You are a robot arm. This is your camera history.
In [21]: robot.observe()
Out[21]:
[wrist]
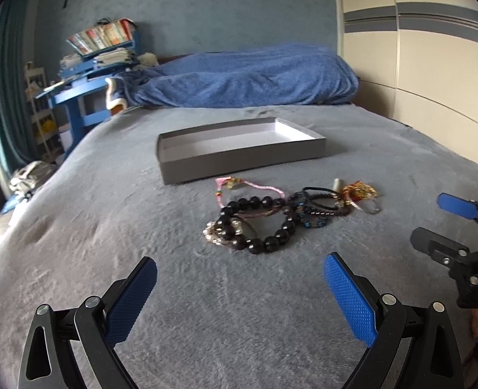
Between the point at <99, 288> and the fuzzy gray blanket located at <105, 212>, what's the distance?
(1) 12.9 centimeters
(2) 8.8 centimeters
1
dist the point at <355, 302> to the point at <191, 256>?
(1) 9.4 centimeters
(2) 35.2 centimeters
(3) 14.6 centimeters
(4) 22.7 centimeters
3
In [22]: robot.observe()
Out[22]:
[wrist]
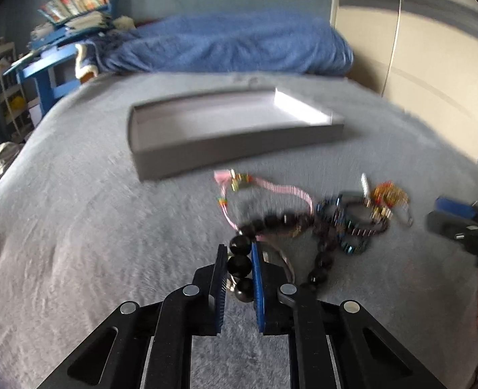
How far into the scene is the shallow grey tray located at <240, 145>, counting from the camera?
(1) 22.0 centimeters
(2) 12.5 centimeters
1
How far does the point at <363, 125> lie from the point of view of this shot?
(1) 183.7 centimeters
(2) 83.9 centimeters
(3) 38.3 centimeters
3
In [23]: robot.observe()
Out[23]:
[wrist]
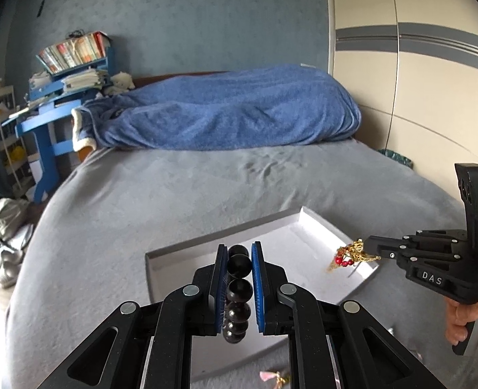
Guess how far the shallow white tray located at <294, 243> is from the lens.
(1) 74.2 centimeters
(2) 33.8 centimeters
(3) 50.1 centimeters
2
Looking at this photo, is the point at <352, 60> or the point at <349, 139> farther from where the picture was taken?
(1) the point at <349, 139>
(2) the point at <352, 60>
2
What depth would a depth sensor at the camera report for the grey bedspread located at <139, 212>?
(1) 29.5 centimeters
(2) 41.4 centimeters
2
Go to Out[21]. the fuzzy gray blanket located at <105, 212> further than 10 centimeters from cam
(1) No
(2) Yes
2
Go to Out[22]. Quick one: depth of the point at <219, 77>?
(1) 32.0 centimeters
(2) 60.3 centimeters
2
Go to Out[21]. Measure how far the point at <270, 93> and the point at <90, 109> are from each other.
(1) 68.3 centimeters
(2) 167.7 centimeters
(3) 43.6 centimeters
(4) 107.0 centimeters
2
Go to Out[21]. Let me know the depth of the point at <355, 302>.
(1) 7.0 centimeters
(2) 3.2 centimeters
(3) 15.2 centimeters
1
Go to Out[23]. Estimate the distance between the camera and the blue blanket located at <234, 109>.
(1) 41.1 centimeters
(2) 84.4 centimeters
2
